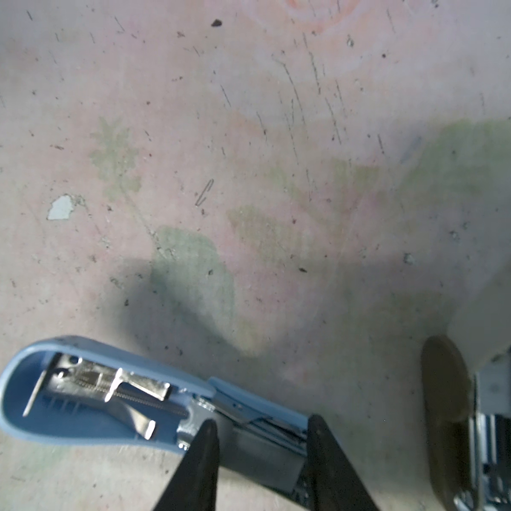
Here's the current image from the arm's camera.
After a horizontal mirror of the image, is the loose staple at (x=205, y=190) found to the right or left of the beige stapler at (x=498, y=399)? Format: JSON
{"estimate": "right"}

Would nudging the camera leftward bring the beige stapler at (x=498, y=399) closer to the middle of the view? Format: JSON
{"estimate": "no"}

